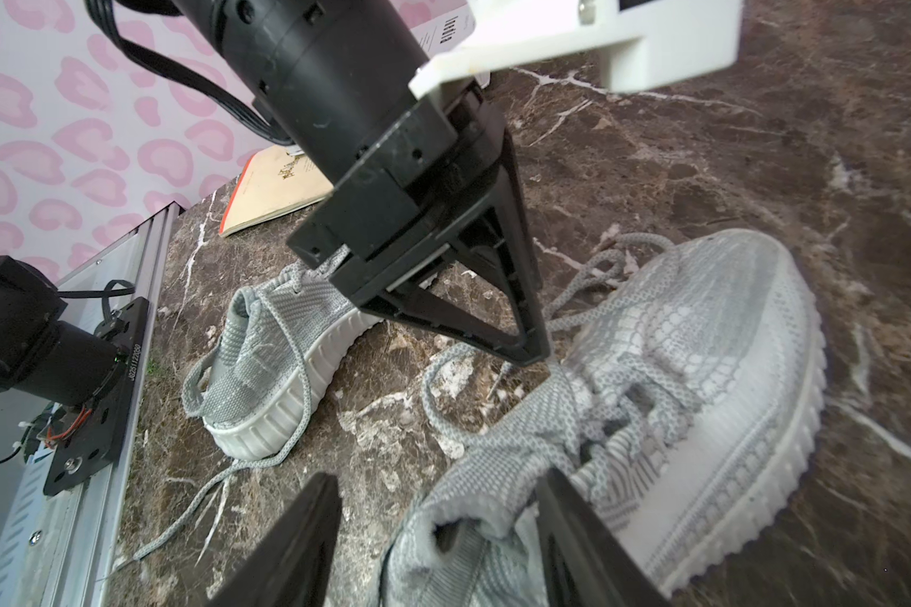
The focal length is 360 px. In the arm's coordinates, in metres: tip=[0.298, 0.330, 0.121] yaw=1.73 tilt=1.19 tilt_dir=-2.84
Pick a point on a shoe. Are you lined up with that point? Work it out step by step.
Shoe: at (294, 325)
Going straight down, the gripper lands at: (511, 547)
Error right in the image ≈ -0.118 m
Error up in the image ≈ 0.112 m
Image right, in the arm's axes = (cos(yaw), sin(yaw)) = (cos(1.73), sin(1.73)) = (-0.159, 0.987)
Image up, in the arm's axes = (-sin(yaw), cos(yaw)) = (-0.987, -0.159)
Move = error right × image right + error up × image up = -0.118 × (-0.159, 0.987) + 0.112 × (-0.987, -0.159) = (-0.092, -0.134) m
Goal = tip + move = (0.298, 0.330) + (-0.092, -0.134) = (0.206, 0.196) m
Length of the move = √((-0.092)² + (-0.134)²) = 0.163 m
Lined up (within 0.02 m)? 0.163 ≥ 0.02, so no
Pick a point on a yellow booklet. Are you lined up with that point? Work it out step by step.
Yellow booklet: at (283, 183)
Going straight down, the gripper lands at: (511, 547)
Error right in the image ≈ -0.233 m
Error up in the image ≈ 0.363 m
Image right, in the arm's axes = (cos(yaw), sin(yaw)) = (cos(1.73), sin(1.73)) = (-0.159, 0.987)
Image up, in the arm's axes = (-sin(yaw), cos(yaw)) = (-0.987, -0.159)
Move = error right × image right + error up × image up = -0.233 × (-0.159, 0.987) + 0.363 × (-0.987, -0.159) = (-0.321, -0.288) m
Goal = tip + move = (0.298, 0.330) + (-0.321, -0.288) = (-0.023, 0.042) m
Length of the move = √((-0.321)² + (-0.288)²) = 0.431 m
Lined up (within 0.02 m)? 0.431 ≥ 0.02, so no
